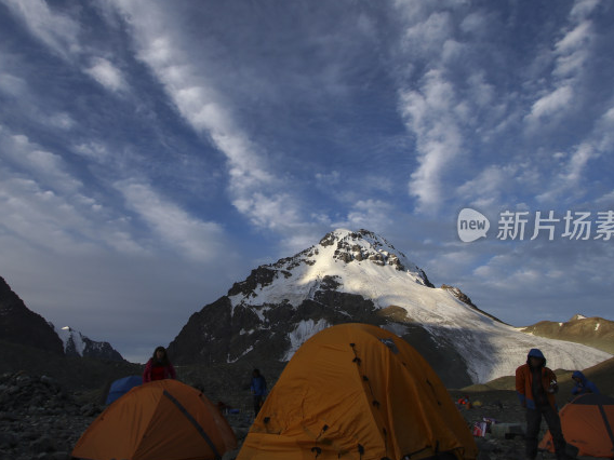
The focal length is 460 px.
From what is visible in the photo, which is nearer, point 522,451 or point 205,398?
point 205,398

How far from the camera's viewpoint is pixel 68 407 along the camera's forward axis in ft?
59.5

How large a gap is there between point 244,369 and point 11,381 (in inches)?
1051

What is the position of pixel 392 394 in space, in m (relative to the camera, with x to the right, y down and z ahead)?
(1.33, 2.63, 7.52)

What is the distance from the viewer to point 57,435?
1121cm

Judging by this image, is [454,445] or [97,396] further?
[97,396]

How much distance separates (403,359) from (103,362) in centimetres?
5309

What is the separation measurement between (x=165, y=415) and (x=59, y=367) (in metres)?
45.7

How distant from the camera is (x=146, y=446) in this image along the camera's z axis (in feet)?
27.3

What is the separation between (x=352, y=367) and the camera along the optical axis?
7659 mm

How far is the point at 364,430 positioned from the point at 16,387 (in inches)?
682

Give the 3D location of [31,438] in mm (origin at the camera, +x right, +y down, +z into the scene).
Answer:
(-6382, 4873, 10222)

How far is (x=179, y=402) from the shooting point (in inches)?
355

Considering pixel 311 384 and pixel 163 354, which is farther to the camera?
pixel 163 354

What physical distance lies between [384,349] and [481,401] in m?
37.4

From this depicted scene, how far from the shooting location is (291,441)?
731 centimetres

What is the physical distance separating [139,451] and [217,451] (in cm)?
159

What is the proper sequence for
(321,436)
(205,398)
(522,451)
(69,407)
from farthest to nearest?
(69,407) > (522,451) > (205,398) > (321,436)

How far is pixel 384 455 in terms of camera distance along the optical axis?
268 inches

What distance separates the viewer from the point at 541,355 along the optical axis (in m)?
11.2

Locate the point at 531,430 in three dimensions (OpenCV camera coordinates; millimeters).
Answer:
(5117, 4648, 11255)

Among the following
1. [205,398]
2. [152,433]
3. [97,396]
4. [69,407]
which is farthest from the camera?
[97,396]

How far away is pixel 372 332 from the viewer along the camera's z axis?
27.6ft
